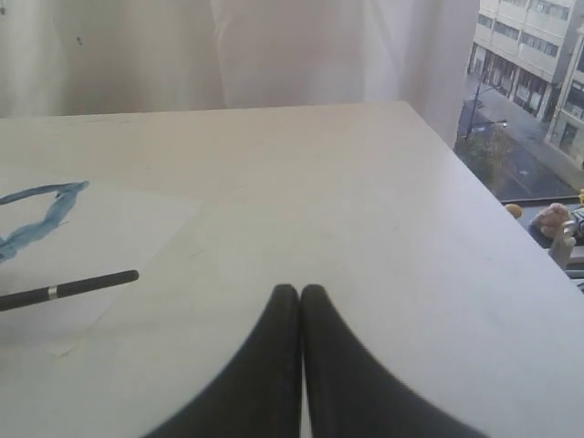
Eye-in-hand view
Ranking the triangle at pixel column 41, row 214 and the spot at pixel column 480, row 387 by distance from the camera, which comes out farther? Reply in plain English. From the camera's viewpoint, the farther of the triangle at pixel column 41, row 214 and the spot at pixel column 480, row 387 is the triangle at pixel column 41, row 214.
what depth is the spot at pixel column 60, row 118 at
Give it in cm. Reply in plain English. The distance from the camera to the spot at pixel column 60, row 118 is 70.3cm.
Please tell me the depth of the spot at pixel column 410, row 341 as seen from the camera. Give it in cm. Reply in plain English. Looking through the camera, the spot at pixel column 410, row 341 is about 32.1cm away.
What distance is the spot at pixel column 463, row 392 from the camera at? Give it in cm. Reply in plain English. Relative to the camera, the spot at pixel column 463, row 392 sits at a depth of 28.5cm.
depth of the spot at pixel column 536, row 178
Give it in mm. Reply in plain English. Looking through the camera, the spot at pixel column 536, row 178 is about 2000mm away.
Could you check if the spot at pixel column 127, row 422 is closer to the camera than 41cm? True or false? true
